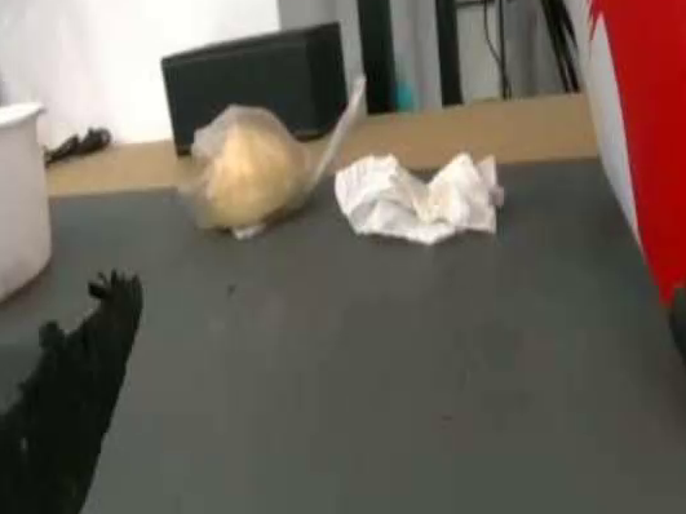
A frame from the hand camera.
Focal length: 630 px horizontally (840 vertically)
The spot at pixel <553, 180> further away than the spot at pixel <451, 300>?
Yes

How far is the lump bag at <252, 171> from where the picture was taken? Answer in a sentence.
The distance between the lens and the lump bag at <252, 171> is 0.477 m.

I wonder if the spot at pixel <53, 351> is further away from the camera than the spot at pixel <178, 40>.
No

